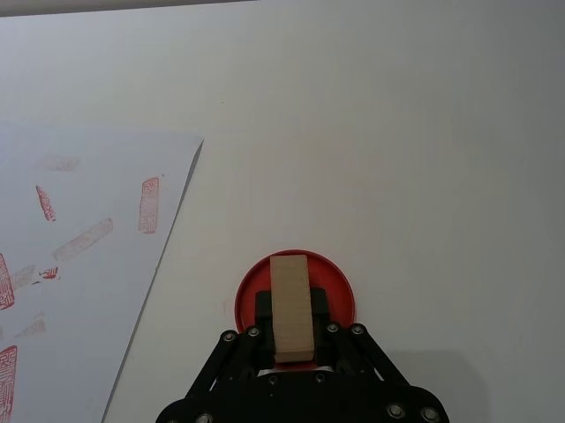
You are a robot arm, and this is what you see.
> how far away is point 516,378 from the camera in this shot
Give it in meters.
Roughly 0.164 m.
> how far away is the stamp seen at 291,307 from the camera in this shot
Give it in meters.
Roughly 0.156 m.
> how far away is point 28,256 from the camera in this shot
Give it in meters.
Roughly 0.224 m.
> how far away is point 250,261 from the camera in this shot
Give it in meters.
Roughly 0.207 m.
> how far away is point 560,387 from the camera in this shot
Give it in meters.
Roughly 0.160 m.
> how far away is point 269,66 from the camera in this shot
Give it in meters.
Roughly 0.282 m.
